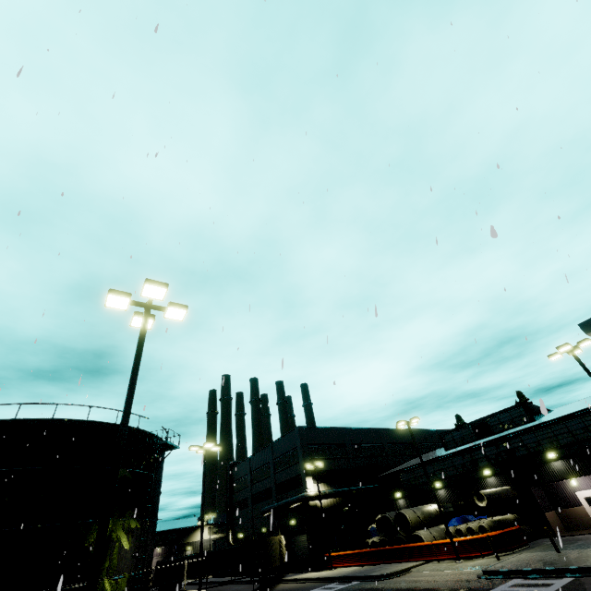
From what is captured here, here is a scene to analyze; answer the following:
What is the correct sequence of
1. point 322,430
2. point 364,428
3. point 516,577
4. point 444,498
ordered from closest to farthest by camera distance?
point 516,577
point 444,498
point 322,430
point 364,428

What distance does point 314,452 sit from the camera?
40.6 metres

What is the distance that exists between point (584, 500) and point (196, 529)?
7144cm

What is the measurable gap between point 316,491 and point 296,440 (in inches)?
264

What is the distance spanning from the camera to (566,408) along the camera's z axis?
99.0 ft

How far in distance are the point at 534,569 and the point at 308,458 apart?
90.3ft

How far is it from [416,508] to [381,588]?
41.6 feet

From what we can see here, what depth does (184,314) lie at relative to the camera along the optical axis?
10.4 m

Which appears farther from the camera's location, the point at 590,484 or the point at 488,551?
the point at 590,484

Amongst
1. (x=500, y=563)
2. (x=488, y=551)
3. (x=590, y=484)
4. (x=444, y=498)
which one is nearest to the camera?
(x=500, y=563)

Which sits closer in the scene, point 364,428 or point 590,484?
point 590,484

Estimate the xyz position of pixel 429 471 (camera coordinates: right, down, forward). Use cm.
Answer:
(1562, 2045, 3434)

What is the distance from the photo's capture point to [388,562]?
87.1 ft

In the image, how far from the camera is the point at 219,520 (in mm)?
71312

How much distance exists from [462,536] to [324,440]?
19.8 m

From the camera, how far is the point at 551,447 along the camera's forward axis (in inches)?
1021

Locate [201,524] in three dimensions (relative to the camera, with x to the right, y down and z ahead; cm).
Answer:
(-660, 1609, 2080)

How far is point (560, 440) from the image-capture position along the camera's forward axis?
84.0 feet

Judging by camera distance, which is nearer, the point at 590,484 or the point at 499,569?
the point at 499,569

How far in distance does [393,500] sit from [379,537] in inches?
261

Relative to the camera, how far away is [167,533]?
63.2 metres

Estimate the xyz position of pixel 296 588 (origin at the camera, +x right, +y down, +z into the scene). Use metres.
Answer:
(0.12, 24.91, 25.11)

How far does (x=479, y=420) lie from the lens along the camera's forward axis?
33.8m
